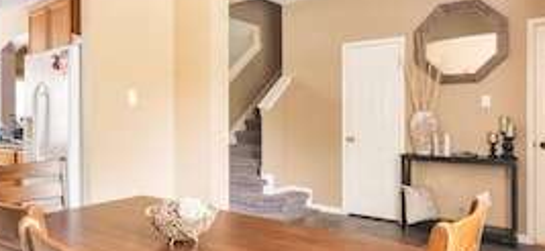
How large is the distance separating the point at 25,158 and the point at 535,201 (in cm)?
425

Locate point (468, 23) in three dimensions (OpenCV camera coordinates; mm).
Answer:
(1627, -852, 4032)

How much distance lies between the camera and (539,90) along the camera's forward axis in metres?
3.75

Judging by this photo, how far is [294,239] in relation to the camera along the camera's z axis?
54.7 inches

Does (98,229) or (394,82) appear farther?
(394,82)

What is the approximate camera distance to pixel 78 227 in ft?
4.79

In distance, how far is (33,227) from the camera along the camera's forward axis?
2.46ft

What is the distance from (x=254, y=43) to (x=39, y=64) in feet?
8.80

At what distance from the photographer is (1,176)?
1.78m

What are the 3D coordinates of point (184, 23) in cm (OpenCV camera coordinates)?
(-64, -74, 328)

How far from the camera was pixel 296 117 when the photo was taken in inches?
196

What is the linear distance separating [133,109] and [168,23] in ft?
2.31

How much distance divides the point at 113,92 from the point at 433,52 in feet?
9.10

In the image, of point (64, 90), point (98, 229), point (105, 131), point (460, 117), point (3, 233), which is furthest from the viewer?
point (460, 117)

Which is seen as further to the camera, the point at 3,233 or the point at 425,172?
the point at 425,172

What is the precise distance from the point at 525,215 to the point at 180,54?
2992 millimetres

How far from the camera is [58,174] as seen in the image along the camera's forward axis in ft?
6.63

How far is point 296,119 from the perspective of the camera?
4975 millimetres

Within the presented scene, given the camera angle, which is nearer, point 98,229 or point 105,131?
point 98,229

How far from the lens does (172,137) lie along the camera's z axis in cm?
334

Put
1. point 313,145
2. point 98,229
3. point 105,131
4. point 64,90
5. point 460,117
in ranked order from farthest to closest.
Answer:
point 313,145 → point 460,117 → point 64,90 → point 105,131 → point 98,229

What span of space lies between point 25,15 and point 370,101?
3.70 m

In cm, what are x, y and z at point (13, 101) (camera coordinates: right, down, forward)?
(-322, -30, 539)
